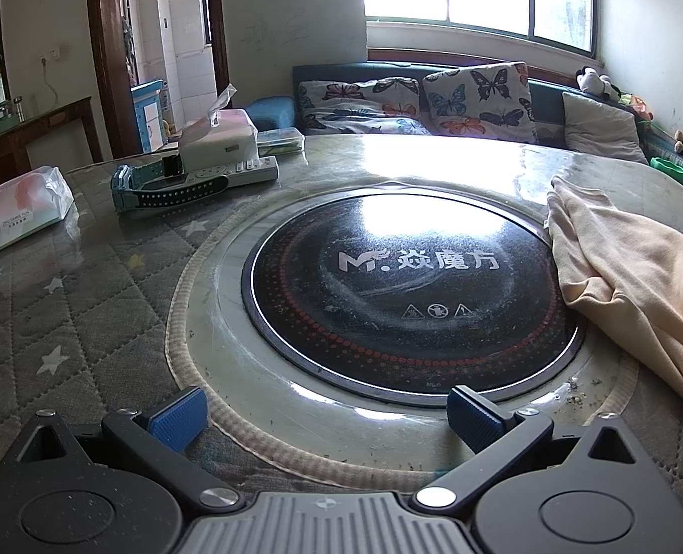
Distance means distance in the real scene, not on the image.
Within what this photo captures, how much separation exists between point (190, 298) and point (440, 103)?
1932 mm

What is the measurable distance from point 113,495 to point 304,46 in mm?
2230

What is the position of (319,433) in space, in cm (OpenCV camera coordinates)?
(-0.9, 6.7, 14.9)

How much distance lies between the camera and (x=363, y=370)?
0.179 meters

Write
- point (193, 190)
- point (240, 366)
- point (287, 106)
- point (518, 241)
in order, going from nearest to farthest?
point (240, 366)
point (518, 241)
point (193, 190)
point (287, 106)

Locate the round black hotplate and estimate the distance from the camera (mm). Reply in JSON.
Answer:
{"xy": [405, 293], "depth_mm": 228}

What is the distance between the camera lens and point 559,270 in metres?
0.239

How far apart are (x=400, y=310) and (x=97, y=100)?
102.44 inches

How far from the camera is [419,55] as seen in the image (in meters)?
2.072

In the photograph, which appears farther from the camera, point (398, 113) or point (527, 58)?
point (527, 58)

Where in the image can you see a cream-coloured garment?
(646,278)

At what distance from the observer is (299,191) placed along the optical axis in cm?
36.0

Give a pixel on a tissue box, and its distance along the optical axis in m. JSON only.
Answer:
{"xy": [218, 141], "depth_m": 0.384}

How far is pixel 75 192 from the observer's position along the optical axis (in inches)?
17.47

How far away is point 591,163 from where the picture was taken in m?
0.494

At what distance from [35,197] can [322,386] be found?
41.2cm

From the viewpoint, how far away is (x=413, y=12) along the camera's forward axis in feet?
7.454

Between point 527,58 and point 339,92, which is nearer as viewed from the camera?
point 339,92

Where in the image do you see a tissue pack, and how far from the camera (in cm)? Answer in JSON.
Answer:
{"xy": [20, 209], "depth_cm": 31.4}

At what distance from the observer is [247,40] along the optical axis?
5.794 feet

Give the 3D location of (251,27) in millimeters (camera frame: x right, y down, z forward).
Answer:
(-492, -1442, 1723)

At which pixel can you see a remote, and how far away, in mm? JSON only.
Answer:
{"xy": [245, 171], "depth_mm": 367}
